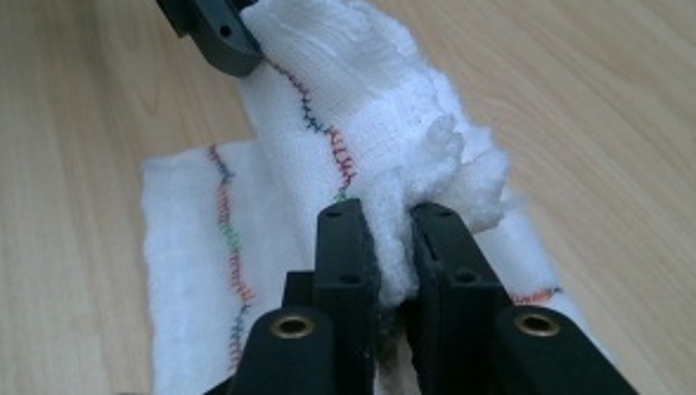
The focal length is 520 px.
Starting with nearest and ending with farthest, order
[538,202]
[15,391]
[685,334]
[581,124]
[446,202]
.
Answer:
[446,202]
[15,391]
[685,334]
[538,202]
[581,124]

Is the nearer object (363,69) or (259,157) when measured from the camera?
(363,69)

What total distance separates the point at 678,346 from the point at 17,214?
0.837ft

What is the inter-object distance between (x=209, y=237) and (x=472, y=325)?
0.474 feet

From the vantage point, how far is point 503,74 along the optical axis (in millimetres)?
265

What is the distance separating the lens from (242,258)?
7.66 inches

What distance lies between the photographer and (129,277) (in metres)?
0.19

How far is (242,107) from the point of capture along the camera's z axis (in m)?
0.24

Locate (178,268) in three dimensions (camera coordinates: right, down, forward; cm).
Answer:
(-6.3, 2.7, 19.1)

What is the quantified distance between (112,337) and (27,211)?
68mm

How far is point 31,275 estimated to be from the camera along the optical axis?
0.19 m

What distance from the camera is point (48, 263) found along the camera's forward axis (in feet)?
0.62

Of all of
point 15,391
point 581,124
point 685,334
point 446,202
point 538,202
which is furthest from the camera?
point 581,124

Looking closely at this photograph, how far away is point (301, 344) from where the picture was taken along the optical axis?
63 millimetres

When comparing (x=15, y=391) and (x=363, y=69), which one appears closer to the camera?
(x=363, y=69)

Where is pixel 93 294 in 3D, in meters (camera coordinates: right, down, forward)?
(-0.092, 0.035, 0.184)

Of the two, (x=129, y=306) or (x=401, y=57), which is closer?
(x=401, y=57)

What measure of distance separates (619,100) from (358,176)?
20.2cm

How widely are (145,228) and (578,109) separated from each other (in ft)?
0.68

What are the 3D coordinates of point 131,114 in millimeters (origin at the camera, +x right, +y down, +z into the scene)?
(-99, -38, 234)

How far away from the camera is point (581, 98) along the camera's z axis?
0.26m

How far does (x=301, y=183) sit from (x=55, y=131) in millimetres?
159

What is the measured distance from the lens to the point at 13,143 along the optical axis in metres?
0.22
